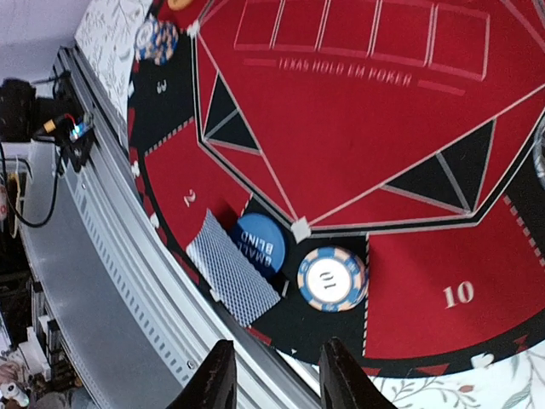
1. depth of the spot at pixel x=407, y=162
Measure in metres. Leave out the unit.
0.157
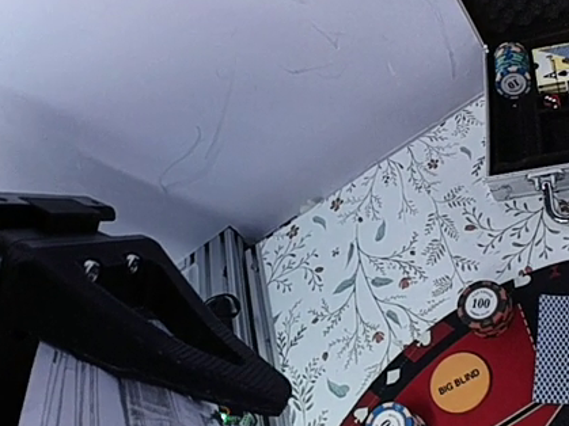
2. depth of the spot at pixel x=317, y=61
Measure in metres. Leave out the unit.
0.517
